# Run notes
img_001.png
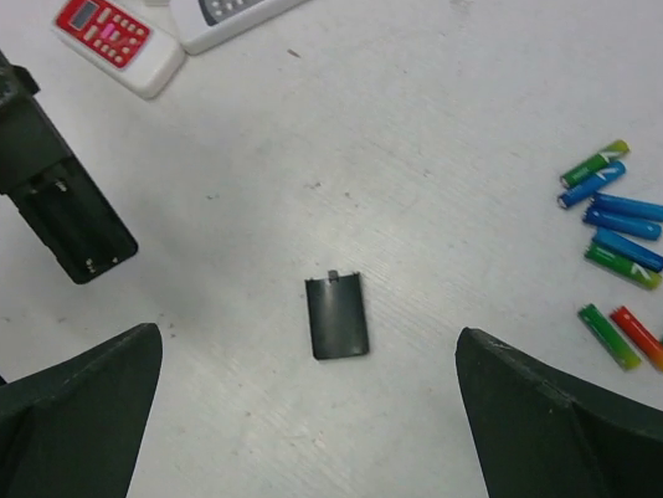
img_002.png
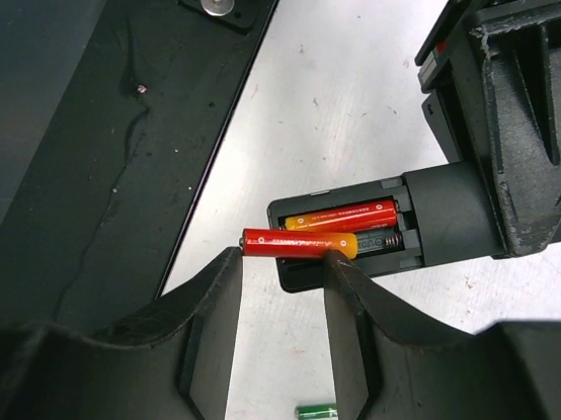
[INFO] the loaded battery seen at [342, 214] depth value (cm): 15.4
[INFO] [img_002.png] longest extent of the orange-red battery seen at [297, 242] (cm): 4.3
